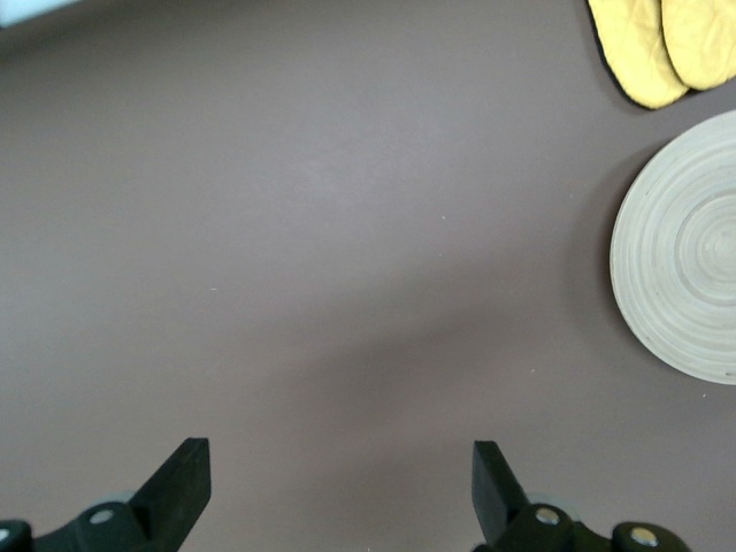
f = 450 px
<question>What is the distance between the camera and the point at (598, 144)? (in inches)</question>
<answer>19.5 in</answer>
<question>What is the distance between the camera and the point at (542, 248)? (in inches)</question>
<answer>20.2 in</answer>
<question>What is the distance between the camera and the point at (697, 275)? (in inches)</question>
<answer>19.5 in</answer>
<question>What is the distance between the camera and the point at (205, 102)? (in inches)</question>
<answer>19.5 in</answer>
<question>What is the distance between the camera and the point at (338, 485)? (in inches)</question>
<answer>22.0 in</answer>
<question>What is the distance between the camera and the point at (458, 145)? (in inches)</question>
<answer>19.6 in</answer>
